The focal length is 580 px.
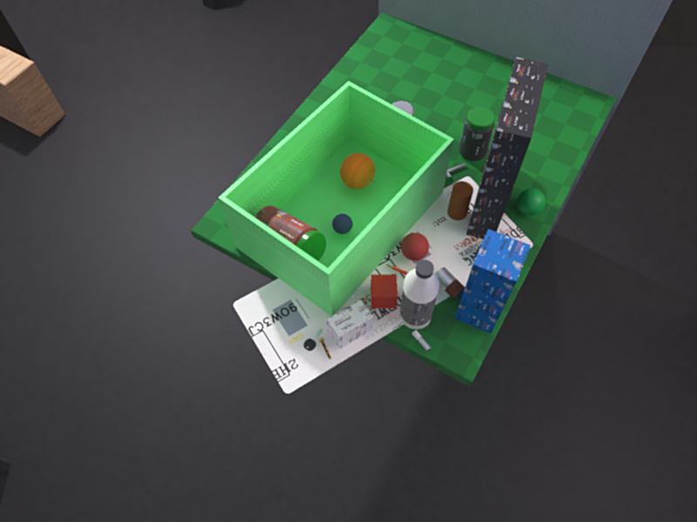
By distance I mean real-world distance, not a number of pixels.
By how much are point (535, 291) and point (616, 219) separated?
413mm

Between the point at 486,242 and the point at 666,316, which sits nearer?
the point at 486,242

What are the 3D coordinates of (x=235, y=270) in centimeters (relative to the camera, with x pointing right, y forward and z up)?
(-36.4, 187.7, -3.0)

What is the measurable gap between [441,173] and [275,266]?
1.257 ft

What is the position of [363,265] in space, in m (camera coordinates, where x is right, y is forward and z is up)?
(0.029, 1.101, -0.009)

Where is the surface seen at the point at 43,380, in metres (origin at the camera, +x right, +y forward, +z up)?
(-0.892, 1.698, -0.350)

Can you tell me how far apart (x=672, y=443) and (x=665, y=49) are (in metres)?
1.631

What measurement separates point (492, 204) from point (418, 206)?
0.152 metres

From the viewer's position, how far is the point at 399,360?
1.713 metres

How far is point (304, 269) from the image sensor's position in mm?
1032

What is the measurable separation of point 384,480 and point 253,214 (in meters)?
0.824

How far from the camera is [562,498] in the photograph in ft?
4.965

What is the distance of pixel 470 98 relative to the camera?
4.635ft

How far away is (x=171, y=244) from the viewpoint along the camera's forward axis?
1.932 metres

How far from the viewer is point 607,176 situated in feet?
6.720

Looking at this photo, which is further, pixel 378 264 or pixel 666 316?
pixel 666 316

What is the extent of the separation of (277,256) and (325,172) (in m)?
0.301

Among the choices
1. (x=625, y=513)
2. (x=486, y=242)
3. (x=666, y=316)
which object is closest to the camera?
(x=486, y=242)

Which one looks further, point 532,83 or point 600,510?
point 600,510

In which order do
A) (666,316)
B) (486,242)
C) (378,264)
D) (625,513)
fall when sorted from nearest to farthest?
(486,242) → (378,264) → (625,513) → (666,316)

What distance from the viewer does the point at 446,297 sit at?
1.139 meters

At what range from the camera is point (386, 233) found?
1.105 meters

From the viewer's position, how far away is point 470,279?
97.7 cm
